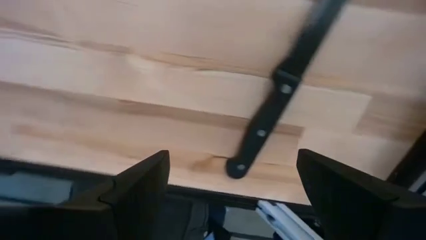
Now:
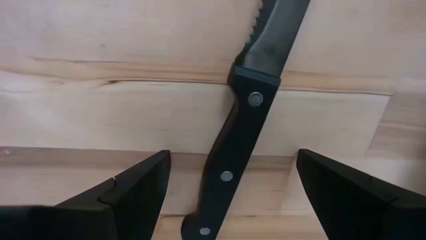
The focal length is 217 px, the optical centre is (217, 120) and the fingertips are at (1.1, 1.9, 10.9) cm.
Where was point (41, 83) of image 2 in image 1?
[160, 66]
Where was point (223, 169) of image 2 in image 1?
[258, 129]
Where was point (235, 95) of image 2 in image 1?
[274, 85]
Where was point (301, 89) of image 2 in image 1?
[315, 85]
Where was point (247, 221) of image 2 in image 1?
[268, 166]
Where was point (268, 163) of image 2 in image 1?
[289, 128]
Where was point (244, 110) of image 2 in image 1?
[277, 95]
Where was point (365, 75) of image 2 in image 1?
[357, 80]
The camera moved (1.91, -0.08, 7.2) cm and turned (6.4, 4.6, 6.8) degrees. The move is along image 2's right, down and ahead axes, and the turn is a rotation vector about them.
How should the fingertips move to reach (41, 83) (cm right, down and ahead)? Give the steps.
Match in image 1: (160, 66)
Lens distortion: small
With the camera's turn undone = (160, 66) rotated by (-6.4, -4.6, -6.8) degrees = (138, 98)
Parallax in x = 138 - 41 = 97 px
Pixels from centre = 138 - 217 = -79 px
Depth = (focal length * move right - pixels from centre * move ahead) / parallax = (217 * 1.91 - (-79) * 7.2) / 97 = (414.47 - (-568.8)) / 97 = 983.27 / 97 = 10.1 cm
Right of the camera = (x - centre x) * depth / focal length = (41 - 217) * 10.1 / 217 = -8.2 cm
Down from the camera = (y - centre y) * depth / focal length = (83 - 120) * 10.1 / 217 = -1.7 cm
From the fingertips = (right, down, depth) - fingertips = (-8.2, -1.7, 10.1) - (1.1, 1.9, 10.9) = (-9.3, -3.6, -0.8) cm
Between the fingers? no
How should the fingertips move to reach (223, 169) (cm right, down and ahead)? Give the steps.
Match in image 1: (258, 129)
Lens distortion: small
With the camera's turn undone = (258, 129) rotated by (-6.4, -4.6, -6.8) degrees = (243, 149)
Parallax in x = 243 - 223 = 20 px
Pixels from centre = 243 - 217 = 26 px
Depth = (focal length * move right - pixels from centre * move ahead) / parallax = (217 * 1.91 - 26 * 7.2) / 20 = (414.47 - 187.2) / 20 = 227.27 / 20 = 11.4 cm
Right of the camera = (x - centre x) * depth / focal length = (223 - 217) * 11.4 / 217 = 0.3 cm
Down from the camera = (y - centre y) * depth / focal length = (169 - 120) * 11.4 / 217 = 2.6 cm
From the fingertips = (right, down, depth) - fingertips = (0.3, 2.6, 11.4) - (1.1, 1.9, 10.9) = (-0.8, 0.7, 0.5) cm
Between the fingers? yes
